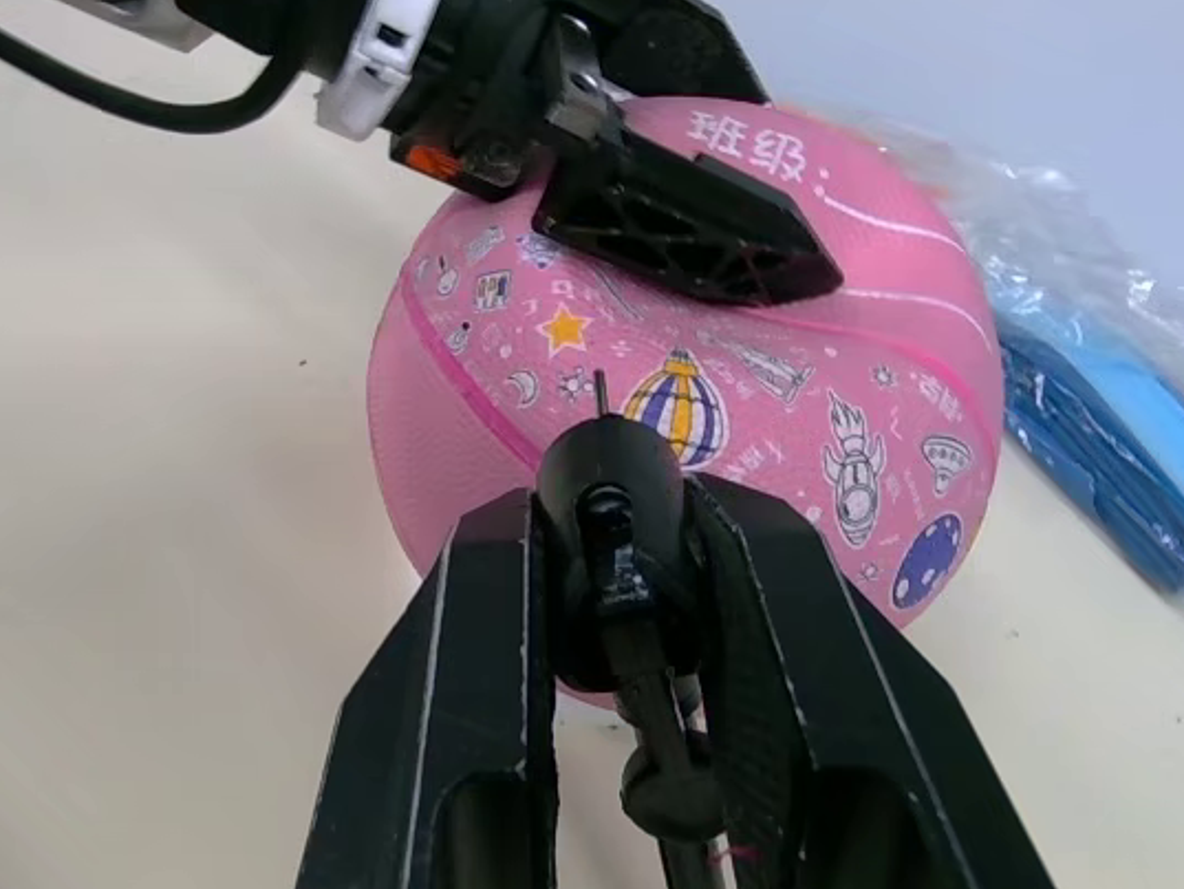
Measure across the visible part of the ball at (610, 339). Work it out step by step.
Physical size ≈ 14.7 cm
Edge pixels: (385, 314), (1000, 385)
Size in the image = √((1000 − 385)² + (385 − 314)²) = 619 px
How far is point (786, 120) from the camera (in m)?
0.213
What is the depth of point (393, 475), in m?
0.210
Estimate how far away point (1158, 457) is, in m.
0.429
